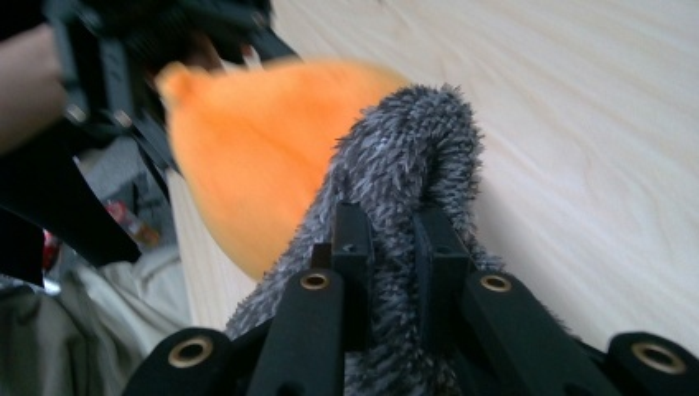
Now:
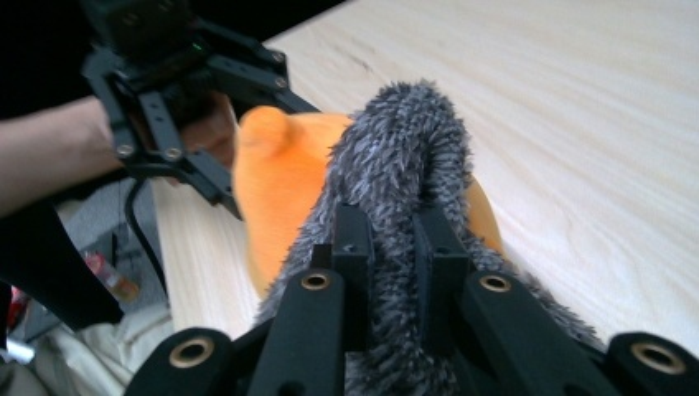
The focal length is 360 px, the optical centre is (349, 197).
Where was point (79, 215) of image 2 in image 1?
[101, 165]
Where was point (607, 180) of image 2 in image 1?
[635, 117]
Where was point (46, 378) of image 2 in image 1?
[71, 308]
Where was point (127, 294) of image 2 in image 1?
[149, 241]
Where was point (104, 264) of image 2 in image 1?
[126, 212]
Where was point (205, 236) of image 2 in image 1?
hidden
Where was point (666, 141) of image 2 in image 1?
out of view
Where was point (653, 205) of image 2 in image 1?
[684, 142]
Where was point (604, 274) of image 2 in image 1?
[620, 214]
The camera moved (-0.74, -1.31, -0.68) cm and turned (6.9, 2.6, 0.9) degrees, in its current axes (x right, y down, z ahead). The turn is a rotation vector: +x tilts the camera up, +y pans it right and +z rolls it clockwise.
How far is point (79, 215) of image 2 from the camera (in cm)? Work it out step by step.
Same point in image 1: (101, 165)
Lens distortion: small
Corrected for the turn = (101, 165) rotated by (-6.9, -2.6, -0.9) degrees = (77, 212)
Parallax in y = 212 - 215 = -3 px, too small to triangulate
Depth by eye ≈ 153.4 cm
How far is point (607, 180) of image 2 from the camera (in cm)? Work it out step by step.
Same point in image 1: (635, 117)
Lens distortion: small
Corrected for the turn = (635, 117) rotated by (-6.9, -2.6, -0.9) degrees = (603, 159)
Parallax in y = 159 - 180 = -21 px
Pixels from centre = 159 - 197 = -38 px
Depth = (focal length × move down - pixels from centre × move ahead) / parallax = (360 × (-1.31) - (-38) × (-0.68)) / (-21) = (-471.6 - 25.84) / (-21) = -497.44 / (-21) = 23.7 cm
